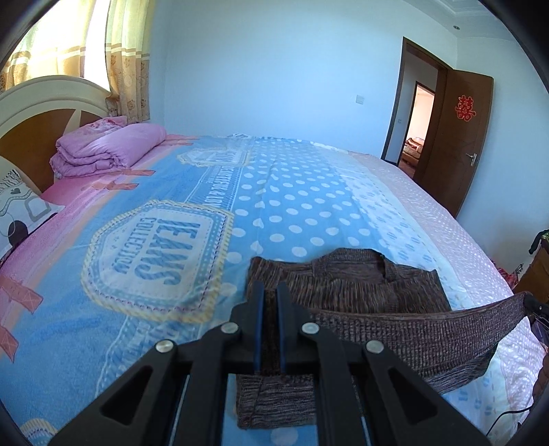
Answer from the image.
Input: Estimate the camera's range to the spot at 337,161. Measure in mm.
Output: roughly 987 mm
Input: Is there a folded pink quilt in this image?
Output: yes
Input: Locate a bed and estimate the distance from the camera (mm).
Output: 292,192, 621 mm
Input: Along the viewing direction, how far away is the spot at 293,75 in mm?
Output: roughly 1638 mm
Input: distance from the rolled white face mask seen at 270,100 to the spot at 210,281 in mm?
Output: no rolled white face mask visible
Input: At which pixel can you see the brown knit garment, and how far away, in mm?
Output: 347,285, 346 mm
